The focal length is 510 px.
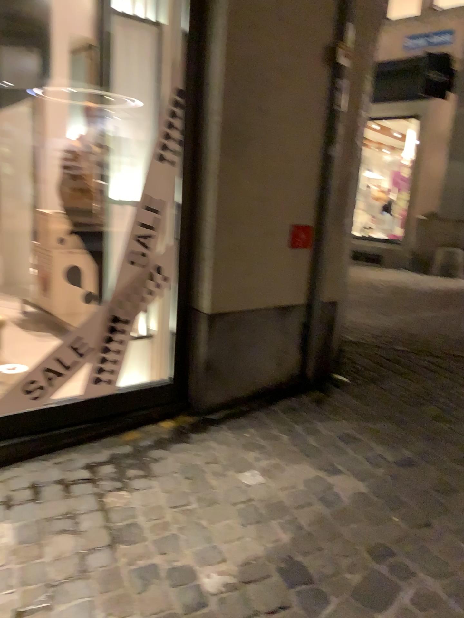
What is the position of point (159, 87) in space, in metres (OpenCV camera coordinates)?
(-0.31, -0.94, 2.23)

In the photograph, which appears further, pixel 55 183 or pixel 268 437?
pixel 55 183

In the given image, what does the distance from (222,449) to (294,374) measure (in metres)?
0.82

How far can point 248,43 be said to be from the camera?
2299 millimetres

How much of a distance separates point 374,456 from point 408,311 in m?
2.49

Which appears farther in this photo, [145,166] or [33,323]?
[33,323]

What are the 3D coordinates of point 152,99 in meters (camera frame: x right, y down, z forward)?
(-0.34, -0.88, 2.23)

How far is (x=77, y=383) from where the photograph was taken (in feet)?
7.50

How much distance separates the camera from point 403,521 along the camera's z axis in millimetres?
1785

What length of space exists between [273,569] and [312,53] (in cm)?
227

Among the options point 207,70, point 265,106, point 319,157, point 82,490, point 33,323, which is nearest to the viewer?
point 82,490

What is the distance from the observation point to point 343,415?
251 cm

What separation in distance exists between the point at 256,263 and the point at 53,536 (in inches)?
59.4

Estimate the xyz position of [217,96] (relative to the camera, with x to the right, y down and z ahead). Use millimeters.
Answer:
(-59, -900, 2246)

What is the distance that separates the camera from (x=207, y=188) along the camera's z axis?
7.65 feet

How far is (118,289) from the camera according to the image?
2.29m

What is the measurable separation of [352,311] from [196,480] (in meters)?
2.69

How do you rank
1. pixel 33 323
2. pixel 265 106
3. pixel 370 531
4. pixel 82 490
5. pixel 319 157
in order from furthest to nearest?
pixel 33 323
pixel 319 157
pixel 265 106
pixel 82 490
pixel 370 531

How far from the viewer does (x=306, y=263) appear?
2.82 metres

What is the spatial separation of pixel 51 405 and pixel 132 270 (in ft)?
2.27

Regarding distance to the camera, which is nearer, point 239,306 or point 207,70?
point 207,70

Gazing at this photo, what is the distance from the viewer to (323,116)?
2656 millimetres

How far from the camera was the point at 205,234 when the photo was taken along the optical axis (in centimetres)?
238
